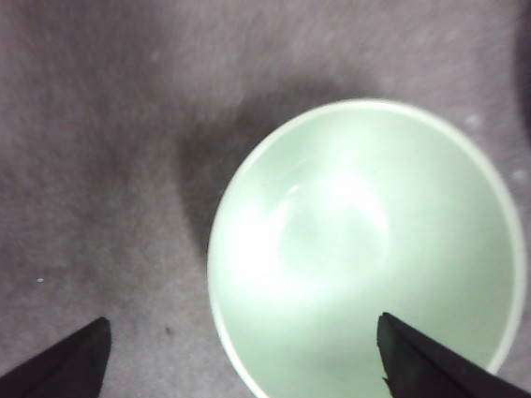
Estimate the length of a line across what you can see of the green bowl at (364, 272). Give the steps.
Real span ~ 14.0 cm
Opposite edges: (234, 366), (495, 168)
Span in the image = sqrt((495 - 234)**2 + (366 - 168)**2) = 328 px
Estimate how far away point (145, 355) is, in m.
0.207
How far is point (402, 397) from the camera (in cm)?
10.6
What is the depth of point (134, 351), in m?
0.206
